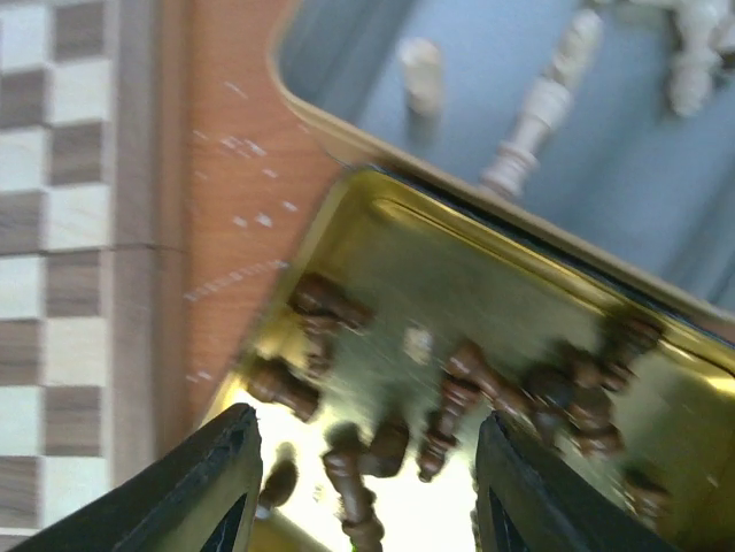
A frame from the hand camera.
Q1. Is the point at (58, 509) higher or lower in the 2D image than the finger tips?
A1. Lower.

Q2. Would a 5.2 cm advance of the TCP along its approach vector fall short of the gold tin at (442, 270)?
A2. Yes.

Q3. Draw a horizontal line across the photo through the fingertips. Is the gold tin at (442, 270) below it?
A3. No.

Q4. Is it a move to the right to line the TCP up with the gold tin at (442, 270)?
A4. Yes.

